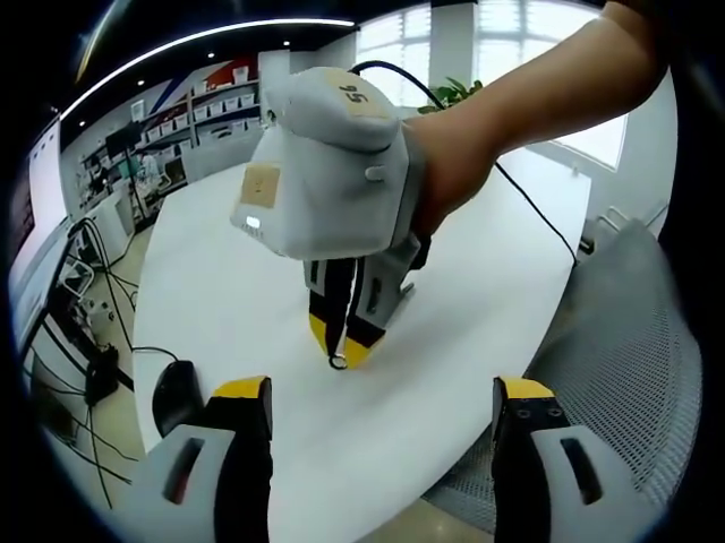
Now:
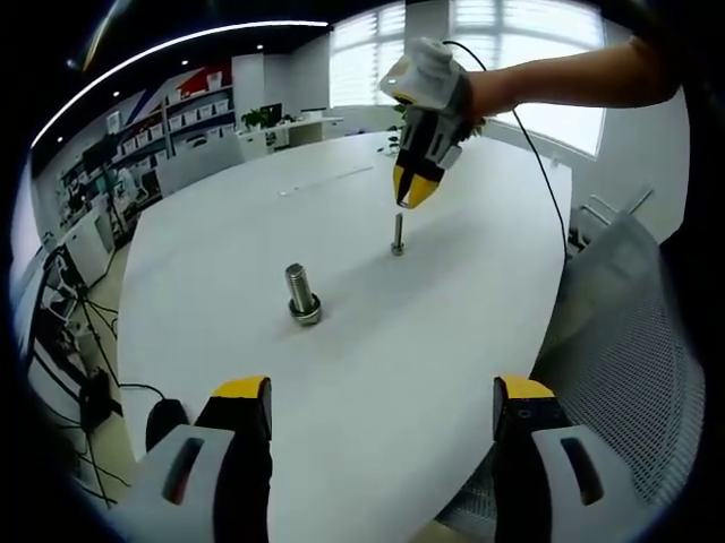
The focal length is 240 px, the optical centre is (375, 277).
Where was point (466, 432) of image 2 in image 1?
[459, 418]
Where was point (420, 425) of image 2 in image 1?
[416, 406]
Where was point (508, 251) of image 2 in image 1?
[517, 254]
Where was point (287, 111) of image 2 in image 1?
hidden
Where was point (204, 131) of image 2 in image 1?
[229, 124]
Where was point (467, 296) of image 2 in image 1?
[472, 292]
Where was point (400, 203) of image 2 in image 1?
hidden
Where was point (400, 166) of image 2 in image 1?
hidden
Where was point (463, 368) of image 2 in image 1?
[462, 357]
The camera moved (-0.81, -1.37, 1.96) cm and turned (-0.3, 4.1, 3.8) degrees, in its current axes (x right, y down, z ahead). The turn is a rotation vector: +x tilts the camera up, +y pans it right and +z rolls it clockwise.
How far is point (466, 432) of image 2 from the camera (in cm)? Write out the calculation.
Same point in image 1: (459, 418)
Lens distortion: too large to triangulate
Depth by eye ≈ 16.3 cm
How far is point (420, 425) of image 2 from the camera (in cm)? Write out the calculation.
Same point in image 1: (416, 406)
Lens distortion: too large to triangulate
Depth by eye ≈ 17.1 cm
